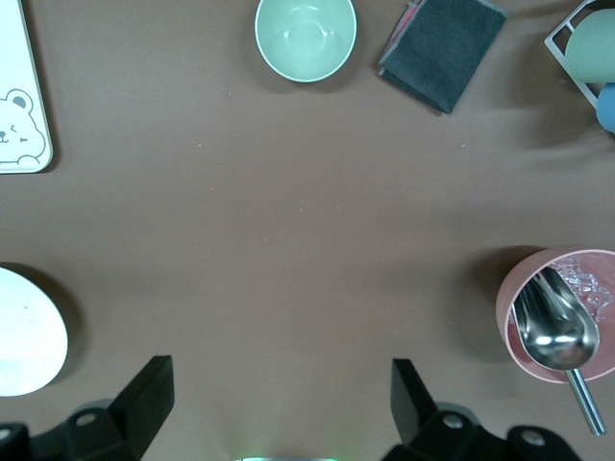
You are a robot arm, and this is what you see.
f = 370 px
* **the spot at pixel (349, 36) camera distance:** 45 centimetres
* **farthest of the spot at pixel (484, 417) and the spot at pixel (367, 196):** the spot at pixel (484, 417)
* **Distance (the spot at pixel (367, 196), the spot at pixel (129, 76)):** 36 centimetres
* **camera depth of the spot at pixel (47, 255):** 56 centimetres
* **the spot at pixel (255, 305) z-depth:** 58 centimetres
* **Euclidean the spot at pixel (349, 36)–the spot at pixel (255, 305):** 40 centimetres
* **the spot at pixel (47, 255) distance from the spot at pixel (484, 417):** 75 centimetres
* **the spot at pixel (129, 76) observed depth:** 49 centimetres
